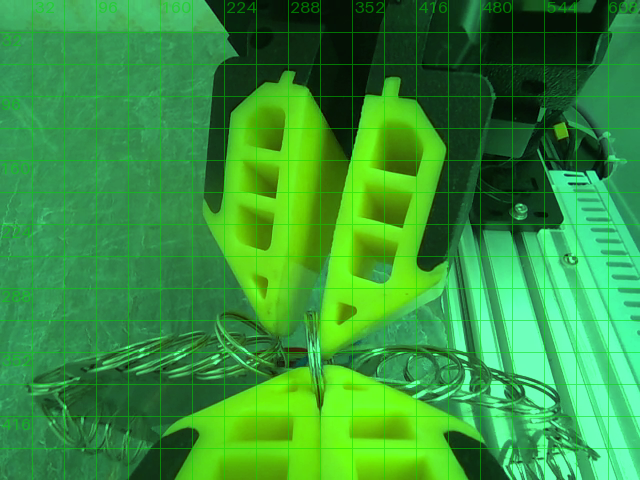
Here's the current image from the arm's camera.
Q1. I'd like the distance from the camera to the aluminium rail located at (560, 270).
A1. 287 millimeters.

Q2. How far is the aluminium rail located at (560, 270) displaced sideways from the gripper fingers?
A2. 176 millimeters to the right.

